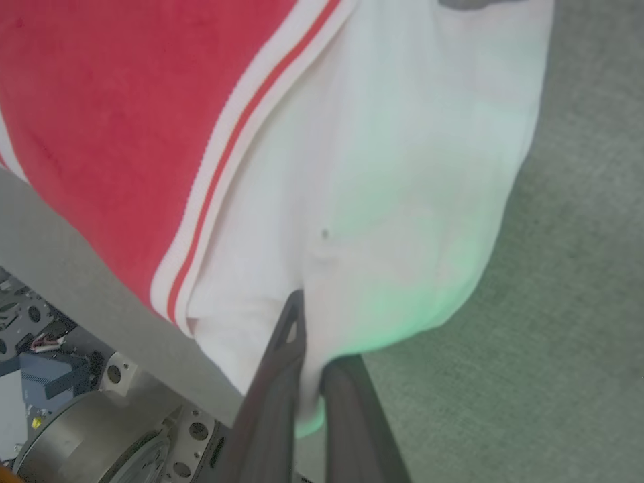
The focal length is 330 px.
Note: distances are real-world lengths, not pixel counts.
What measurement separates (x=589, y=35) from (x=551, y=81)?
0.016 meters

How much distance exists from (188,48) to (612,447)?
0.210 m

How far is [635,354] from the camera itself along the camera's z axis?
0.362 ft

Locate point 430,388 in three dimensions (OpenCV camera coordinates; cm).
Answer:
(4.1, 5.6, 13.0)

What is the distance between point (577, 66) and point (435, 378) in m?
0.114

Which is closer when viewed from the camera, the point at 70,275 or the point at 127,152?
the point at 127,152

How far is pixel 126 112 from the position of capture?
13.3 centimetres

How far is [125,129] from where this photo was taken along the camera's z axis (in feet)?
0.440

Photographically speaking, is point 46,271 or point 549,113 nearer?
point 549,113

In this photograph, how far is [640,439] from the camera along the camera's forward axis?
4.47 inches

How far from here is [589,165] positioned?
0.345ft

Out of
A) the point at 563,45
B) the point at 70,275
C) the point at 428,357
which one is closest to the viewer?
the point at 563,45

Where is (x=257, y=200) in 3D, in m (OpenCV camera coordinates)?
(-0.024, -0.015, 0.122)

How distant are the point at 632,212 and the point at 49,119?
234mm

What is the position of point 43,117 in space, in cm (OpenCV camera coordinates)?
(-13.3, -5.9, 14.7)

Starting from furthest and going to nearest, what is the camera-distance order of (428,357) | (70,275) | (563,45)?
1. (70,275)
2. (428,357)
3. (563,45)

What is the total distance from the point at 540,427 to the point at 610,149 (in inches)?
3.85

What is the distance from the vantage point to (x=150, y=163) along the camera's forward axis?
133 millimetres

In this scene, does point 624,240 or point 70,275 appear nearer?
point 624,240

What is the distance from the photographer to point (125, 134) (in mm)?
135

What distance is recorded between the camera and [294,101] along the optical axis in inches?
4.52

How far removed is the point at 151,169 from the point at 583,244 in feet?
0.522

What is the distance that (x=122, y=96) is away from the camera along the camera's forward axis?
0.435 feet
